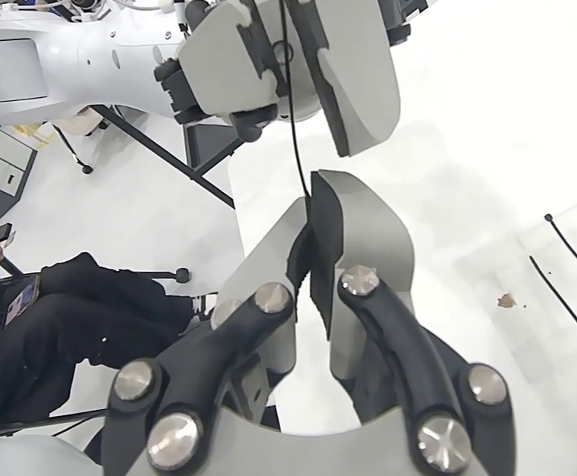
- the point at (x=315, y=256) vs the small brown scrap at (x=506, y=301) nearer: the point at (x=315, y=256)
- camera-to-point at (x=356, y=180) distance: 108 mm
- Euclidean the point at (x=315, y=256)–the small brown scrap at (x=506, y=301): 263 mm
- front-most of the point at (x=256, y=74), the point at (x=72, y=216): the point at (x=256, y=74)
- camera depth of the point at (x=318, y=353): 392 mm
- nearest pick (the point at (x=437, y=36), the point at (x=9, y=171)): the point at (x=437, y=36)
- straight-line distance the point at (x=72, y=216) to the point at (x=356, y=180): 2425 mm
